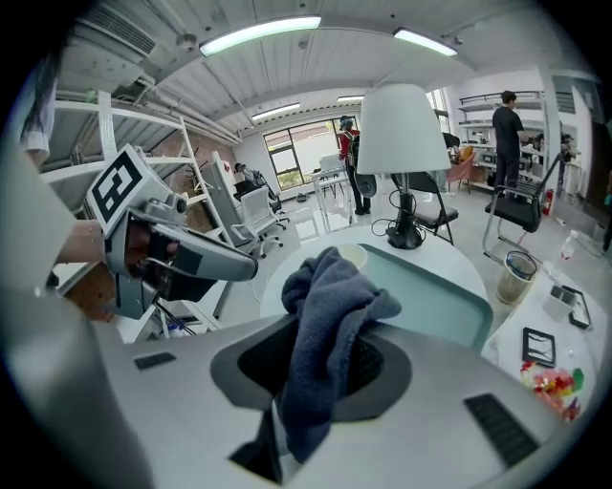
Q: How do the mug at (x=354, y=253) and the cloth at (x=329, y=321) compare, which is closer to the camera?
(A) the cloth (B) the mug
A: A
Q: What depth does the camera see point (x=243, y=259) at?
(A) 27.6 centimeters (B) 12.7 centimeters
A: B
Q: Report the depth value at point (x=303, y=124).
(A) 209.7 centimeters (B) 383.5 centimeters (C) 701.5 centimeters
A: B
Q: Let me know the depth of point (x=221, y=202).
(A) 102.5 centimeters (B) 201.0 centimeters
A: B
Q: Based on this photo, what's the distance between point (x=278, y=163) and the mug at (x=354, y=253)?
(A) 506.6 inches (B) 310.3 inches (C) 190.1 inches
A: C
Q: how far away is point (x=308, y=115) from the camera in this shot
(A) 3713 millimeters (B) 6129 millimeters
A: A
